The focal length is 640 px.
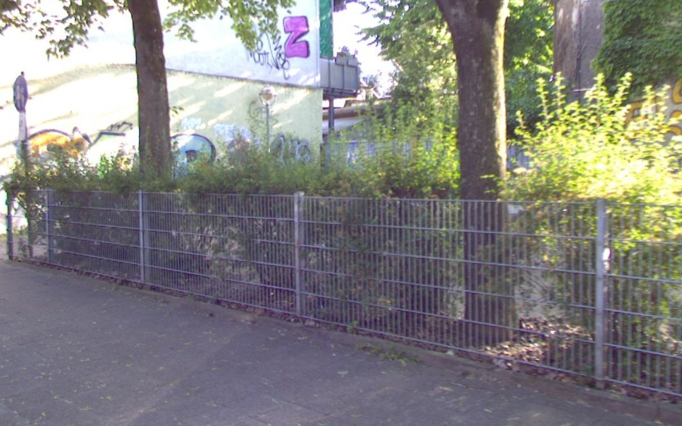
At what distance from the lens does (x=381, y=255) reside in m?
4.95

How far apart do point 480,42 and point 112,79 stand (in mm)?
12311

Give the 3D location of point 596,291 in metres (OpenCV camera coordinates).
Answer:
(1.55, 0.46, 3.98)

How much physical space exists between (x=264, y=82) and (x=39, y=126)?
22.5 feet

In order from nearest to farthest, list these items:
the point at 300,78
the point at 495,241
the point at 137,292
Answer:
the point at 495,241
the point at 137,292
the point at 300,78

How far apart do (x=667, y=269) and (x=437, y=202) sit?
1650 mm

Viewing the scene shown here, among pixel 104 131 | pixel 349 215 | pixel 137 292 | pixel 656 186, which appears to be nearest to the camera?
pixel 656 186

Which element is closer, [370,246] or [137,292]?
[370,246]

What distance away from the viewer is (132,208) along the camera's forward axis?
28.7 ft

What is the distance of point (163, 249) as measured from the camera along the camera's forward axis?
23.8ft

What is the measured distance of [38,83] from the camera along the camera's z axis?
13.8 metres

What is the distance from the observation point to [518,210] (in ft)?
15.0

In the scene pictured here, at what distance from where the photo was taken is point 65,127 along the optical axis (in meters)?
14.3

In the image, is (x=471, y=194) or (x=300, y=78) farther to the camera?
(x=300, y=78)

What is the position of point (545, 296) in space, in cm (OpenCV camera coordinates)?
(128, 51, 410)

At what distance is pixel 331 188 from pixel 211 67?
1243cm

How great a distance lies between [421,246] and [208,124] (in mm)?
13345

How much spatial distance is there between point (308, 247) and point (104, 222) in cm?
372

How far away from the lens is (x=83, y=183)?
9.10 m

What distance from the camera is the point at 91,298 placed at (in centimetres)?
728

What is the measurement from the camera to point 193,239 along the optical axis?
761 cm

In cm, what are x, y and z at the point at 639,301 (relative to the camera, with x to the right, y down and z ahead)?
(175, 51, 386)

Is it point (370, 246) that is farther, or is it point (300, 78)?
point (300, 78)
